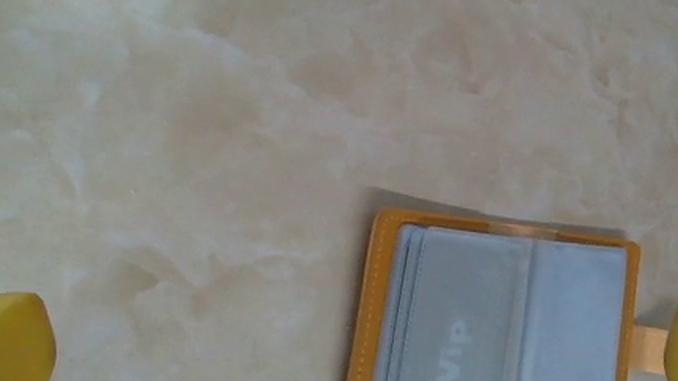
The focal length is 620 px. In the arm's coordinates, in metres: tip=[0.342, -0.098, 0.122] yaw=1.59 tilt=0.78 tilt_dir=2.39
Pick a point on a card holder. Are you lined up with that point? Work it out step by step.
Card holder: pixel (506, 351)
Spot straight below the gripper: (151, 240)
Error right in the picture ≈ 0.138 m
Error up in the picture ≈ -0.053 m
Picture right, in the arm's axes = (cos(yaw), sin(yaw)) = (cos(1.59), sin(1.59)) = (-0.019, 1.000)
Picture up, in the arm's axes = (-sin(yaw), cos(yaw)) = (-1.000, -0.019)
Move = error right × picture right + error up × picture up = 0.138 × (-0.019, 1.000) + (-0.053) × (-1.000, -0.019) = (0.050, 0.139) m
Goal = tip + move = (0.342, -0.098) + (0.050, 0.139) = (0.392, 0.041) m
Distance to move = √(0.050² + 0.139²) = 0.148 m
Lined up (within 0.02 m)? 0.148 ≥ 0.02, so no
